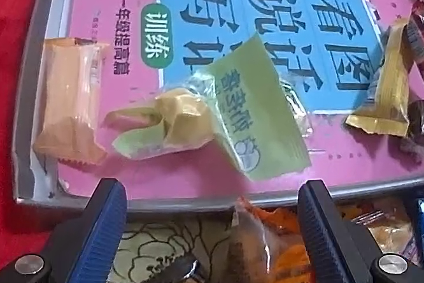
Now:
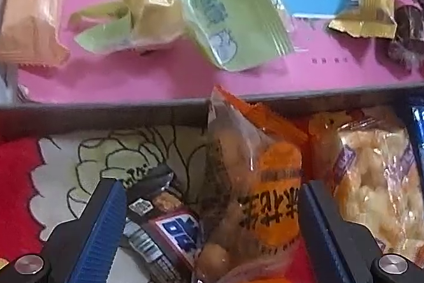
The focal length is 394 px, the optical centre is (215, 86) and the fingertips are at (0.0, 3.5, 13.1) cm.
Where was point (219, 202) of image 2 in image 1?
out of view
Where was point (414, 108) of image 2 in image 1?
[420, 200]
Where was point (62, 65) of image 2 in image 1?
[99, 162]
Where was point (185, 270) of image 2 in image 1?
out of view
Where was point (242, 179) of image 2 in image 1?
[259, 279]
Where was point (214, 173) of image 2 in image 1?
[235, 268]
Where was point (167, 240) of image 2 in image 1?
out of view
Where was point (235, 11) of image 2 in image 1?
[258, 119]
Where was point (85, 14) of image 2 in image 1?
[120, 112]
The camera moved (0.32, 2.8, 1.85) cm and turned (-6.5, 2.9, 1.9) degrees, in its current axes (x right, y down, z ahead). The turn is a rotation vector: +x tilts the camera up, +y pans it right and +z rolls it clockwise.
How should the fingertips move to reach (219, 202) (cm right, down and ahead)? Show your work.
In image 1: out of view, so can't triangulate
Depth ≈ 14.5 cm
Right of the camera = (x - centre x) * depth / focal length = (219 - 215) * 14.5 / 394 = 0.1 cm
Down from the camera = (y - centre y) * depth / focal length = (202 - 86) * 14.5 / 394 = 4.3 cm
Offset = (right, down, depth) - fingertips = (0.1, 4.3, 14.5) - (0.0, 3.5, 13.1) = (0.1, 0.8, 1.4) cm
Is that point where the fingertips would close? maybe
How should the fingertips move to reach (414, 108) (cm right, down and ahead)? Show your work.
In image 1: (420, 200)
Lens distortion: too large to triangulate
Depth ≈ 19.8 cm
Right of the camera ≈ 11.0 cm
Down from the camera ≈ 1.2 cm
Offset = (right, down, depth) - fingertips = (11.0, 1.2, 19.8) - (0.0, 3.5, 13.1) = (11.0, -2.3, 6.7) cm
Is that point where the fingertips would close? no
